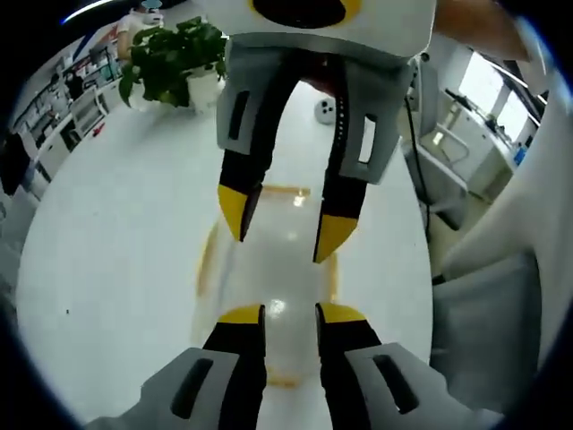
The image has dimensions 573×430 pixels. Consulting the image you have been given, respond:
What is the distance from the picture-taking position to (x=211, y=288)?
0.20m

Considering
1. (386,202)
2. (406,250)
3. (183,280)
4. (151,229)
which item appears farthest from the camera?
(386,202)

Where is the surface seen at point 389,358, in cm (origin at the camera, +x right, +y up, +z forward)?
(3.5, -5.0, 4.6)

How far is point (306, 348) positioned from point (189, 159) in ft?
1.15

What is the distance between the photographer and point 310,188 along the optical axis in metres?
0.29

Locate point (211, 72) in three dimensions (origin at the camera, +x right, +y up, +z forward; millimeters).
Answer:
(-182, 331, 317)

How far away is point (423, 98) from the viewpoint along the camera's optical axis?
491 millimetres

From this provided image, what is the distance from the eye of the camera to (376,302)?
0.20m

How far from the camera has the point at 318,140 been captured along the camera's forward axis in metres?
0.36

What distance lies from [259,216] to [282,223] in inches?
1.31

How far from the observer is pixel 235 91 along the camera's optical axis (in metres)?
0.08

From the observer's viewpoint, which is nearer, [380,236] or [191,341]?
[191,341]

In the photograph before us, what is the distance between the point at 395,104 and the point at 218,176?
10.87 inches

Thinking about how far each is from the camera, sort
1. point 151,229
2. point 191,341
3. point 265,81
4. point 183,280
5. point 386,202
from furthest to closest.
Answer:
point 386,202, point 151,229, point 183,280, point 191,341, point 265,81

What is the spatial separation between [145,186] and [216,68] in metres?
0.33

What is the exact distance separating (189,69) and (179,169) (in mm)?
257

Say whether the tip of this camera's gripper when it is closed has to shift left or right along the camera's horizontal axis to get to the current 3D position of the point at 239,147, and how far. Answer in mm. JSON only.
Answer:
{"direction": "left", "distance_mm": 25}

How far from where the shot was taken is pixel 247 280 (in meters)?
0.21

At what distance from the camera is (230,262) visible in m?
0.22

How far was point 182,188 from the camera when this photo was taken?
0.27 m

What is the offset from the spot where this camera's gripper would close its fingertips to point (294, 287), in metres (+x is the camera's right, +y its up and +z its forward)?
(0.006, -0.032, 0.084)

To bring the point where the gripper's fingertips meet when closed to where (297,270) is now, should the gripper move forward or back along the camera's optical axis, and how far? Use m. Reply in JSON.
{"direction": "forward", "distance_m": 0.095}

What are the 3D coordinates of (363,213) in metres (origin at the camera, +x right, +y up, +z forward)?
(0.111, 0.003, 0.274)

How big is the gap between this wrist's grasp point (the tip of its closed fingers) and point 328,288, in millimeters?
104

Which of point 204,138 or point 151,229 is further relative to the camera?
point 204,138

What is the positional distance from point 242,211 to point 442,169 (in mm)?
727

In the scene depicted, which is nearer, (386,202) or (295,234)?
(295,234)
